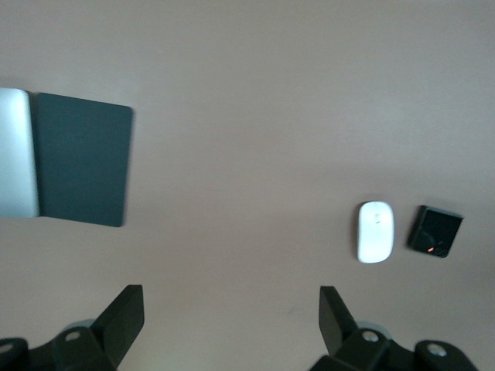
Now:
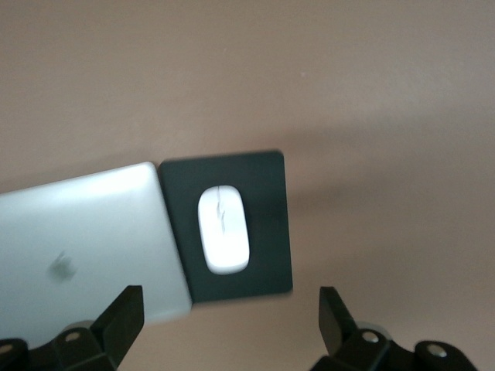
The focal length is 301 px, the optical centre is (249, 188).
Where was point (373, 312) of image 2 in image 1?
[185, 262]
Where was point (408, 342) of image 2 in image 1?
[211, 296]
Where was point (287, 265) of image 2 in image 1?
[121, 202]
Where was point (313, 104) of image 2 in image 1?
[165, 79]
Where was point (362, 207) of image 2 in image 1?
[190, 172]
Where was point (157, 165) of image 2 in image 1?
[32, 94]
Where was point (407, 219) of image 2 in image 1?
[226, 192]
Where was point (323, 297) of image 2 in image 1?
on the gripper
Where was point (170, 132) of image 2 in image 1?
[47, 71]
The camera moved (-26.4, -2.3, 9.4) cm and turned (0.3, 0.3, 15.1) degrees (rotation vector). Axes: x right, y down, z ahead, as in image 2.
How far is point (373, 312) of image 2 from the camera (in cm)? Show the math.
Match in image 1: (185, 262)
Lens distortion: small
With the camera's turn undone = (185, 262) rotated by (-0.3, -0.3, -15.1) degrees = (205, 278)
Shift in x = 205 − 373 = -168 px
Pixels from centre = 205 − 249 = -44 px
Depth = (focal length × move right − pixels from centre × move ahead) / shift = (301 × (-26.4) − (-44) × 9.4) / (-168) = (-7946.4 − (-413.6)) / (-168) = -7532.8 / (-168) = 44.8 cm
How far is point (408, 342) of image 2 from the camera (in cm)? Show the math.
Match in image 1: (211, 296)
Lens distortion: small
With the camera's turn undone = (211, 296) rotated by (-0.3, -0.3, -15.1) degrees = (239, 304)
Shift in x = 239 − 408 = -169 px
Pixels from centre = 239 − 249 = -10 px
Depth = (focal length × move right − pixels from centre × move ahead) / shift = (301 × (-26.4) − (-10) × 9.4) / (-169) = (-7946.4 − (-94)) / (-169) = -7852.4 / (-169) = 46.5 cm
